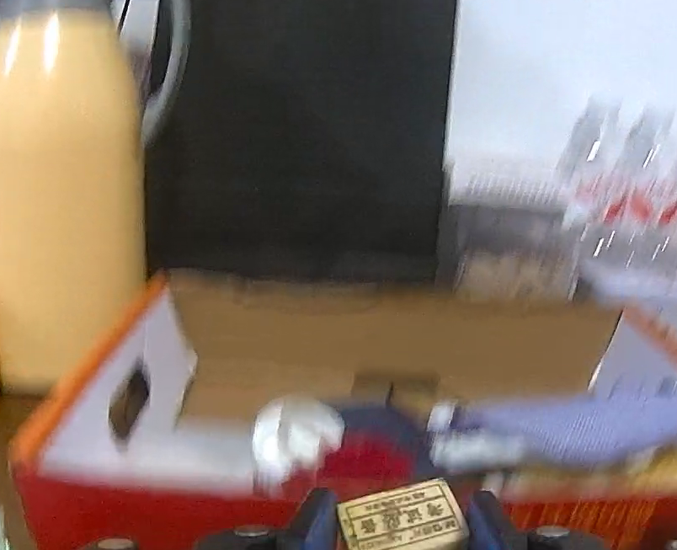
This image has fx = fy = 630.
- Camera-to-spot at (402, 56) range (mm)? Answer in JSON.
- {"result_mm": 482}
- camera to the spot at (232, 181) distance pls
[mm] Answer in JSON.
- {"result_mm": 521}
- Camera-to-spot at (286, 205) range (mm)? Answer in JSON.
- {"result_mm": 522}
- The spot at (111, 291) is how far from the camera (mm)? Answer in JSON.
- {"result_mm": 419}
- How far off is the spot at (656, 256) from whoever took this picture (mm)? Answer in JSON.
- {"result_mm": 582}
